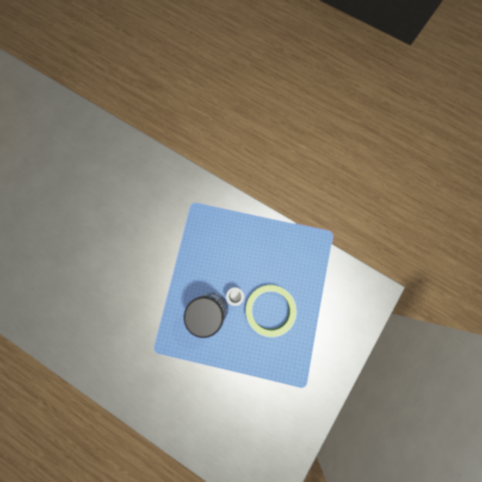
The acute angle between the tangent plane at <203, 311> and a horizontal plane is 0°.
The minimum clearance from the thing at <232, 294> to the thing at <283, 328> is 10 millimetres.
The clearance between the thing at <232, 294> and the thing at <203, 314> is 6 millimetres.
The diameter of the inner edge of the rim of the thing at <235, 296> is 24 millimetres.
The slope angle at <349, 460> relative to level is 90°.
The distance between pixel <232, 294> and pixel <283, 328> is 119 millimetres.
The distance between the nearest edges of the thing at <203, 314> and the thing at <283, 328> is 36 millimetres.
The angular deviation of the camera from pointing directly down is 8°.
